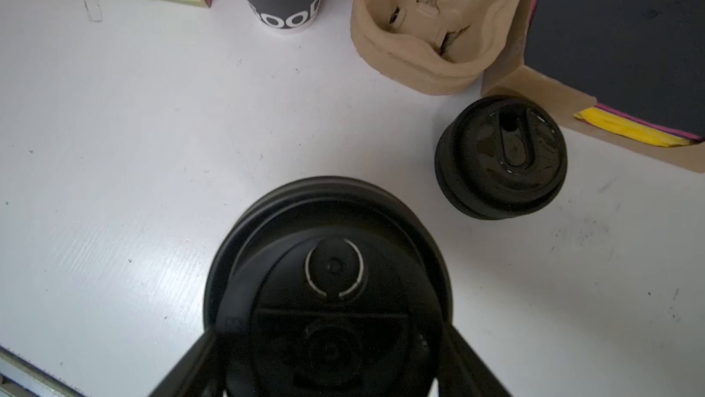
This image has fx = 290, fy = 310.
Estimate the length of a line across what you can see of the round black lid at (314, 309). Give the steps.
Real size ≈ 8.3 cm
Edge pixels: (204, 309), (451, 309)
Size in the image = 451 - 204 = 247 px
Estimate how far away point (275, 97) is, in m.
0.262
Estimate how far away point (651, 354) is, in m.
0.243
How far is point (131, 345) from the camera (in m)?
0.234
